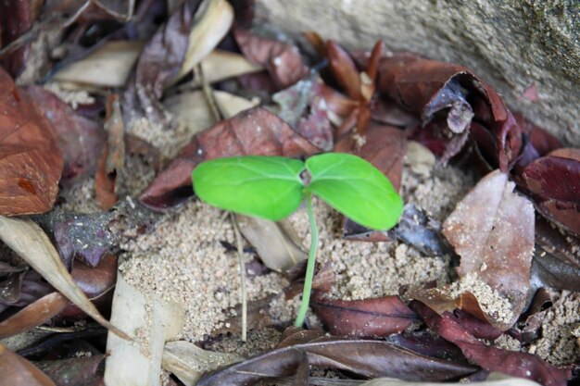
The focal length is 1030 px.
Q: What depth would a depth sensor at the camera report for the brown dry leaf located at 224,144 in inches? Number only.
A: 14.0
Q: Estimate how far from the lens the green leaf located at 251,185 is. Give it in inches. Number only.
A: 11.9
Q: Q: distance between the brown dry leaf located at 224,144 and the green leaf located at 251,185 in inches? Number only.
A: 2.3
